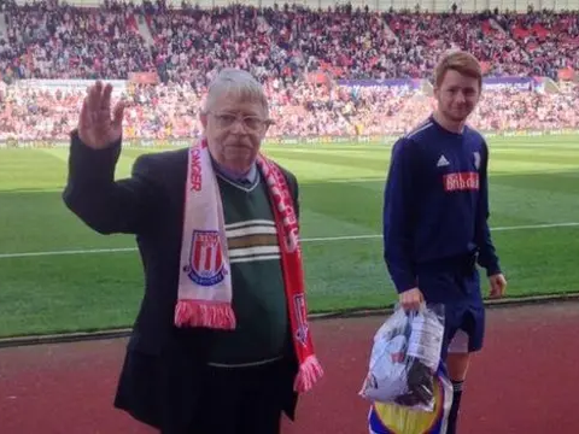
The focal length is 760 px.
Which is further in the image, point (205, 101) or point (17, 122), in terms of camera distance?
point (17, 122)

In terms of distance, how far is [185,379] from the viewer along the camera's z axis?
92.9 inches

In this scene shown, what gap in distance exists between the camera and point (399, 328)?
3.35 meters

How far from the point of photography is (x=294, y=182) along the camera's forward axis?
279cm

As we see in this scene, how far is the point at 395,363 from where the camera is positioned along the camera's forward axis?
325 centimetres

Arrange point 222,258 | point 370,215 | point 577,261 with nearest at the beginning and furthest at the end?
point 222,258, point 577,261, point 370,215

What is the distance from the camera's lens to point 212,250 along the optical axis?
7.54ft

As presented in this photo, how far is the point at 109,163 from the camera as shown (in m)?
2.10

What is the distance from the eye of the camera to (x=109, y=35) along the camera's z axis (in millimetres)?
42869

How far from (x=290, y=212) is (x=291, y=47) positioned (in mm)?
43826

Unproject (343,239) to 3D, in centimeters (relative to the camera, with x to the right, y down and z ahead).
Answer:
(75, 31, 1057)

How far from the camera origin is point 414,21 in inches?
1992

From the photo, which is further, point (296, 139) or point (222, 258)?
point (296, 139)

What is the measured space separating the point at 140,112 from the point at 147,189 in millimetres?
34778

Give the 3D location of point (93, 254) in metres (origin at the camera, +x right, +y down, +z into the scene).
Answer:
(-2.48, 0.48, 9.69)

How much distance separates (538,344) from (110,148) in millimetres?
4689

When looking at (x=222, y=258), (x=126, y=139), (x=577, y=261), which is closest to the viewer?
(x=222, y=258)

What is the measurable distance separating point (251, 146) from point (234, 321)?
548 millimetres

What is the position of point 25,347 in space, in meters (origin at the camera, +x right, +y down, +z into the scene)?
(-2.08, 1.03, 6.06)

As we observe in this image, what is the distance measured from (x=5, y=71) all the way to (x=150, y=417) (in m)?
37.9

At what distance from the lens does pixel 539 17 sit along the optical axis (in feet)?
172

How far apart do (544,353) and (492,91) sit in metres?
37.9

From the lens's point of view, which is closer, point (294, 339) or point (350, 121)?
point (294, 339)
